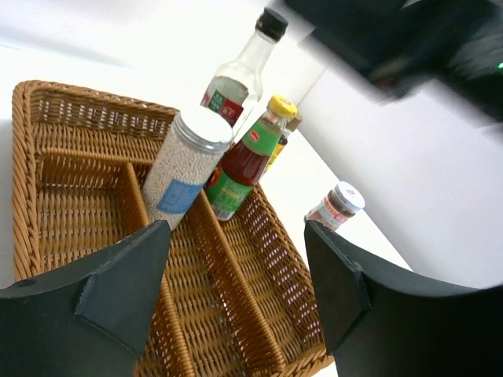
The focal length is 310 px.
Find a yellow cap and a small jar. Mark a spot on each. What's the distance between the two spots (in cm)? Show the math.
Yellow cap: at (280, 105), depth ≈ 33.1 cm
Small jar: at (343, 202), depth ≈ 51.9 cm
Offset in the image plane ≈ 16.9 cm
Depth offset = 51.9 - 33.1 = 18.8 cm
Straight-line distance = √(offset in the image plane² + depth offset²) = √(16.9² + 18.8²) = 25.3 cm
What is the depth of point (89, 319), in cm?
7.4
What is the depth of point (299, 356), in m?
0.351
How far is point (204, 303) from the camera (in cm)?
33.6
